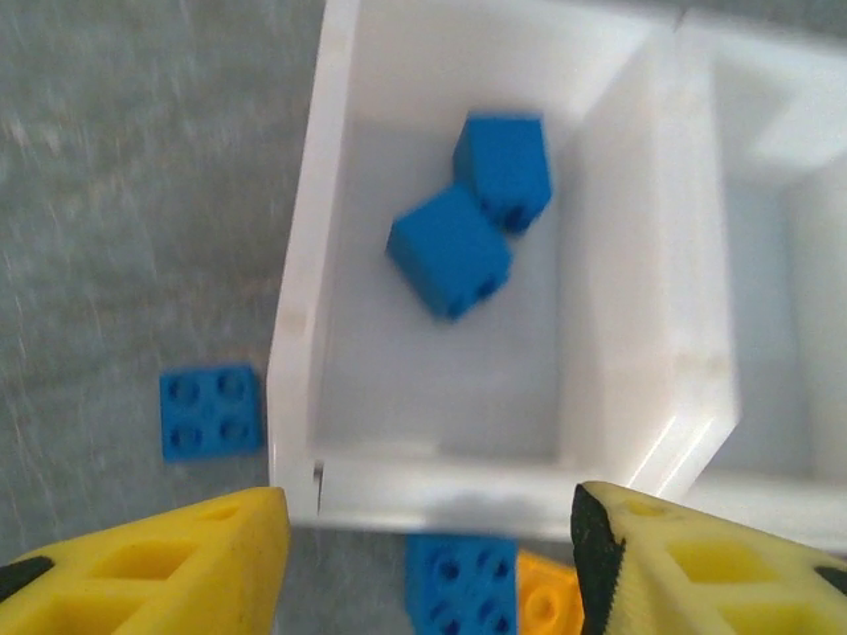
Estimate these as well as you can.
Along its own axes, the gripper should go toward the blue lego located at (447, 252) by 0.9 cm to the right and 0.9 cm up.
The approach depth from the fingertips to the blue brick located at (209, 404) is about 8.2 cm.
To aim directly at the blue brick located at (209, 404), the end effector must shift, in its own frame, down.
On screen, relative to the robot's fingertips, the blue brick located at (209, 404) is higher.
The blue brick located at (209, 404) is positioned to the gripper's left.
